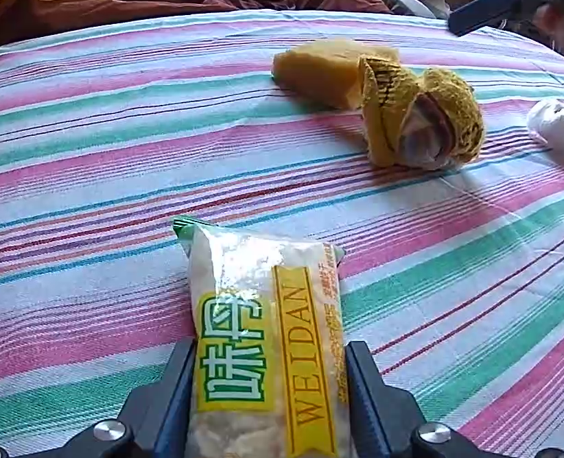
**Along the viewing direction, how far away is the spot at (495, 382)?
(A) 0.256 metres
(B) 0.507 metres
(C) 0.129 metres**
C

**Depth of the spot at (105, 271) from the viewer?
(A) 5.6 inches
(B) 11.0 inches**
A

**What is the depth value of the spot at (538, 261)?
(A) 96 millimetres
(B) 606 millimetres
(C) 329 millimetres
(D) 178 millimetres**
D

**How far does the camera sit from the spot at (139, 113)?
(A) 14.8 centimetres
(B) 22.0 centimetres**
B

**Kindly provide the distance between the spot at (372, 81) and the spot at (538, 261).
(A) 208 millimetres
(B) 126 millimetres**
B

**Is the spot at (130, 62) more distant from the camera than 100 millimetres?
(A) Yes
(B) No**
A

